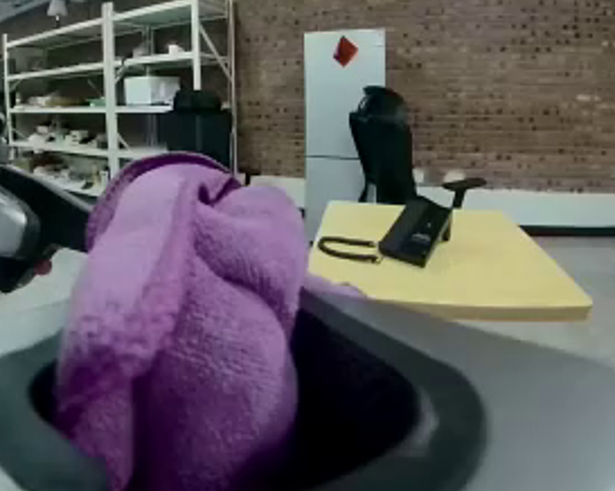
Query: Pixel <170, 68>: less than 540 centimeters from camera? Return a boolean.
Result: true
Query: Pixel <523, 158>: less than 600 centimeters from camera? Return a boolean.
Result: true
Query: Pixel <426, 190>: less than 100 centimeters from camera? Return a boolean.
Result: false
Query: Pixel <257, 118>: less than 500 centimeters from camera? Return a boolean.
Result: true
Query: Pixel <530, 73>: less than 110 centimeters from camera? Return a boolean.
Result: false
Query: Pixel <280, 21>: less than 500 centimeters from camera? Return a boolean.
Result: true
